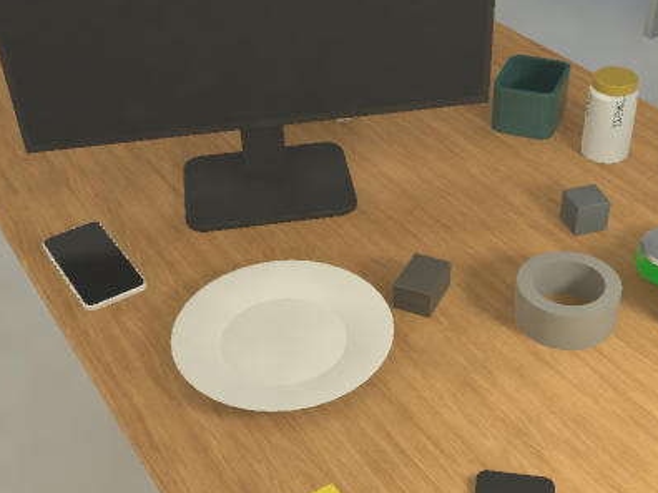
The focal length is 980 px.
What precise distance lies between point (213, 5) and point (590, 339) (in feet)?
1.853

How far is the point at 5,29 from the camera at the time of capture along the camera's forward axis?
1.119 m

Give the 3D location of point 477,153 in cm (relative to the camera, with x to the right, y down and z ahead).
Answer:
(20.4, -12.7, 134.4)

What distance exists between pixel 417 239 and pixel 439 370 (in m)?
0.227

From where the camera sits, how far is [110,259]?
1179 millimetres

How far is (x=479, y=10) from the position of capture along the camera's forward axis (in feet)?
3.889

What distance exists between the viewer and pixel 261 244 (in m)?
1.203

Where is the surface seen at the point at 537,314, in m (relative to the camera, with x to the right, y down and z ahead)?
(0.218, 0.071, 1.021)

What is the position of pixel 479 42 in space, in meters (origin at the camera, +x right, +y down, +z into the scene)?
(0.185, -0.251, 1.210)

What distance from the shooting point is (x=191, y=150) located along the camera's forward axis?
1.386 meters

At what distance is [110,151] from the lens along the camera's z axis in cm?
139.3

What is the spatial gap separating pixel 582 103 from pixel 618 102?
19.6 centimetres

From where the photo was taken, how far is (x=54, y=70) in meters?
1.157

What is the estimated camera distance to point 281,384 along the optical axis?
100.5 centimetres

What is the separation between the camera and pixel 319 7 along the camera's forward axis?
1.155 metres
